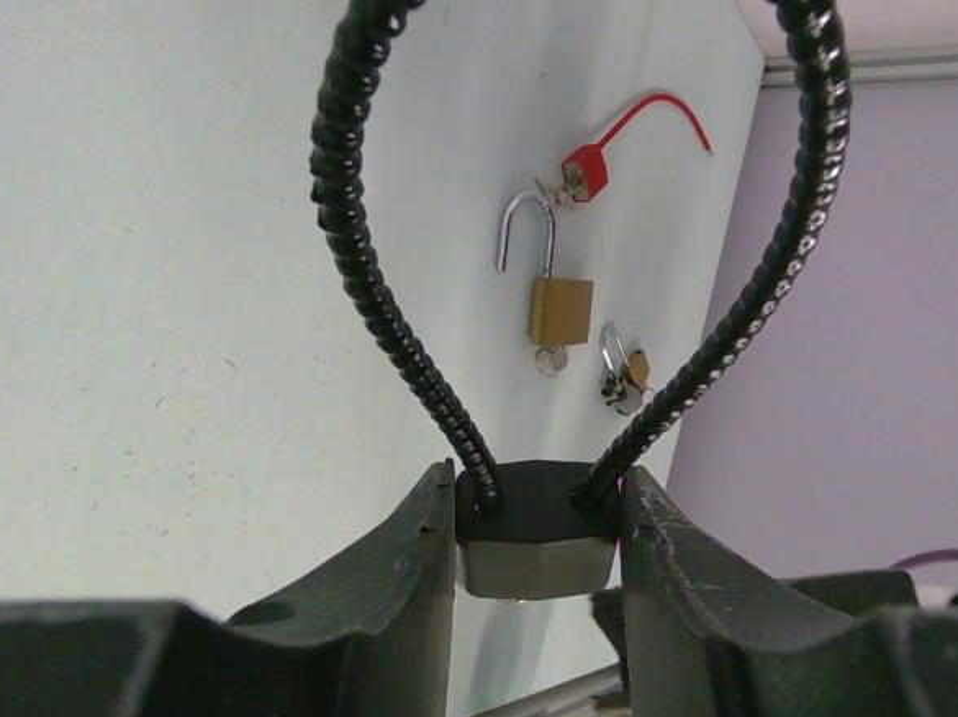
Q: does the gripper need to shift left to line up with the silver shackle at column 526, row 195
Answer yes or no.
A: yes
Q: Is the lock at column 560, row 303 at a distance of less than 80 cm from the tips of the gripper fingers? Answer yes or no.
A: yes
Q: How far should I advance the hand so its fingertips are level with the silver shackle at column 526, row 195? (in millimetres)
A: Approx. 341 mm.
